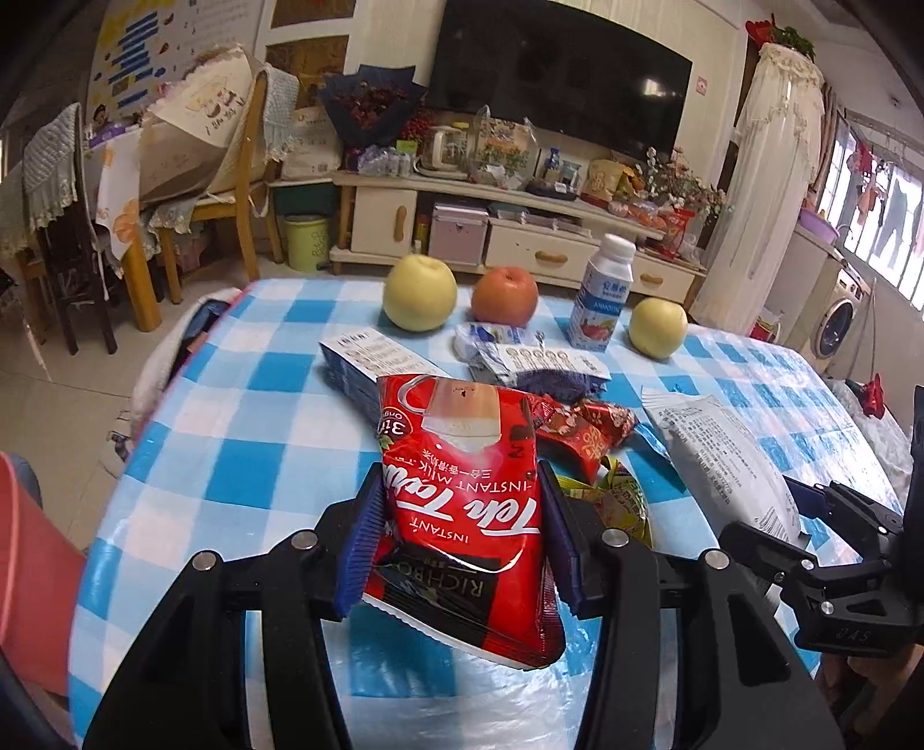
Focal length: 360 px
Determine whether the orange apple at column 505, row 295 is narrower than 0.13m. yes
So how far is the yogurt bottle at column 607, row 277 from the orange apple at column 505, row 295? 0.115m
